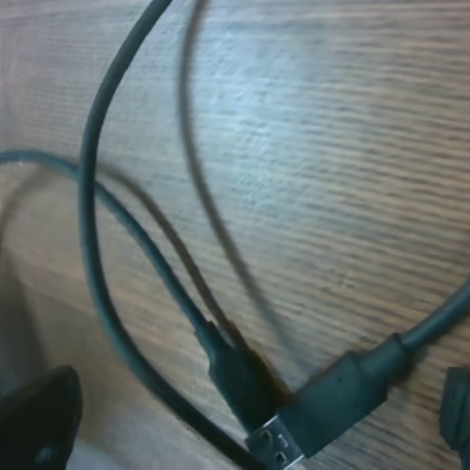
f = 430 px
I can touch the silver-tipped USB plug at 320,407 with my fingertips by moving 13mm right, 14mm down and 7mm forward.
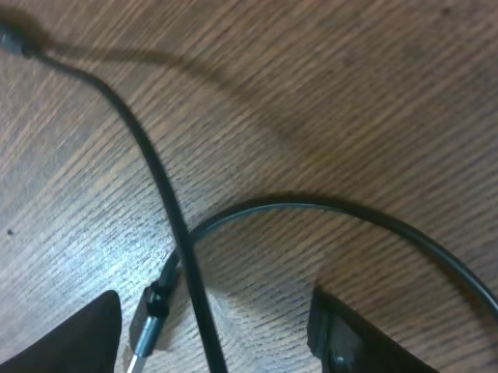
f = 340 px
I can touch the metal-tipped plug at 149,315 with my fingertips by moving 24mm left, 16mm down and 13mm forward.
